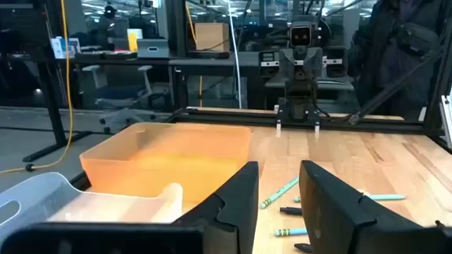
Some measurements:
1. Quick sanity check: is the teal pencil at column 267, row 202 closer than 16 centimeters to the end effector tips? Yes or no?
No
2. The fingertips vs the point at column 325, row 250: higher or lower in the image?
Higher
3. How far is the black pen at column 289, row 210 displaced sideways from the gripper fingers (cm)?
Right by 3.8 centimeters
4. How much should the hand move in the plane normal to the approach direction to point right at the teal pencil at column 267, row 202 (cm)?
Right by 0.6 centimeters, down by 20.0 centimeters
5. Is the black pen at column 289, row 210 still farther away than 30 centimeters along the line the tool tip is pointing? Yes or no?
No
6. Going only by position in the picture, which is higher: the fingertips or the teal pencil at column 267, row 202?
The fingertips
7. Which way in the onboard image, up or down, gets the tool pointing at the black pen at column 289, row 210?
Down
